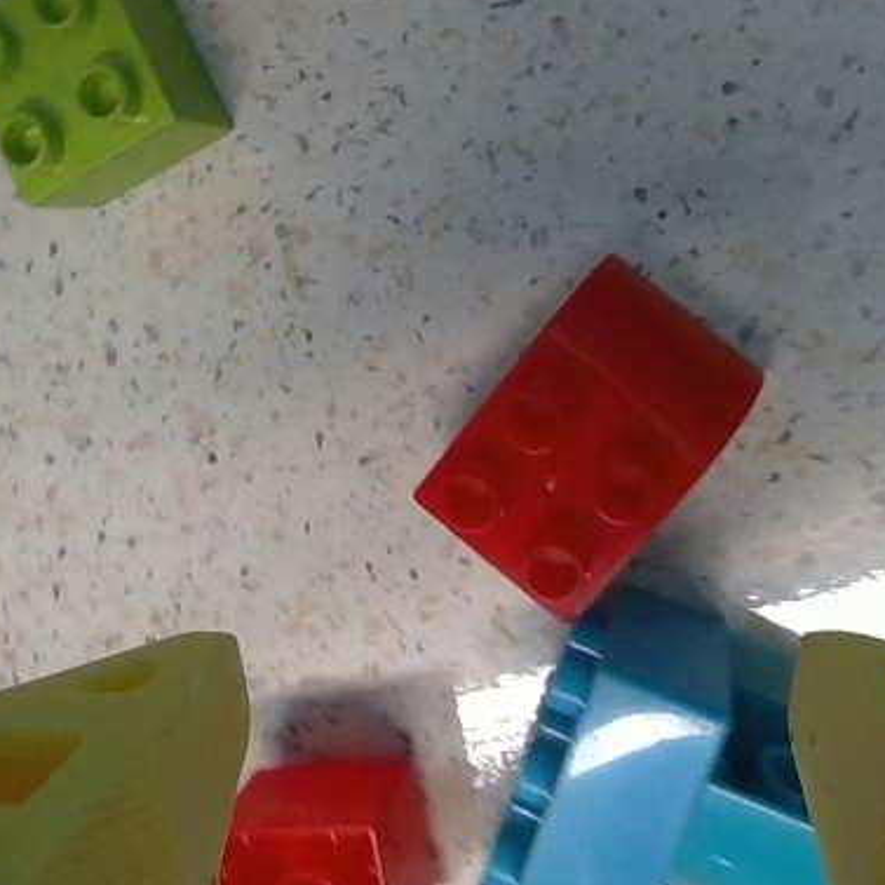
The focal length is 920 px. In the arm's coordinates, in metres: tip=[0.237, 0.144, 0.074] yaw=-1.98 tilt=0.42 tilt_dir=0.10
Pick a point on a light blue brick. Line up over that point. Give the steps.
Light blue brick: at (630, 764)
Spot straight below the gripper: (579, 544)
Error right in the image ≈ 0.009 m
Error up in the image ≈ -0.028 m
Image right, in the arm's axes = (cos(yaw), sin(yaw)) = (cos(-1.98), sin(-1.98)) = (-0.398, -0.917)
Image up, in the arm's axes = (-sin(yaw), cos(yaw)) = (0.917, -0.398)
Move = error right × image right + error up × image up = 0.009 × (-0.398, -0.917) + (-0.028) × (0.917, -0.398) = (-0.029, 0.003) m
New position = tip + move = (0.237, 0.144) + (-0.029, 0.003) = (0.208, 0.147) m
Distance to move = √((-0.029)² + 0.003²) = 0.029 m
Lined up already (within 0.02 m)? 0.029 ≥ 0.02, so no
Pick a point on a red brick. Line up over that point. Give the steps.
Red brick: at (592, 435)
Spot straight below the gripper: (579, 544)
Error right in the image ≈ 0.002 m
Error up in the image ≈ 0.016 m
Image right, in the arm's axes = (cos(yaw), sin(yaw)) = (cos(-1.98), sin(-1.98)) = (-0.398, -0.917)
Image up, in the arm's axes = (-sin(yaw), cos(yaw)) = (0.917, -0.398)
Move = error right × image right + error up × image up = 0.002 × (-0.398, -0.917) + 0.016 × (0.917, -0.398) = (0.014, -0.008) m
New position = tip + move = (0.237, 0.144) + (0.014, -0.008) = (0.251, 0.136) m
Distance to move = √(0.014² + (-0.008)²) = 0.016 m
Lined up already (within 0.02 m)? 0.016 < 0.02, so yes
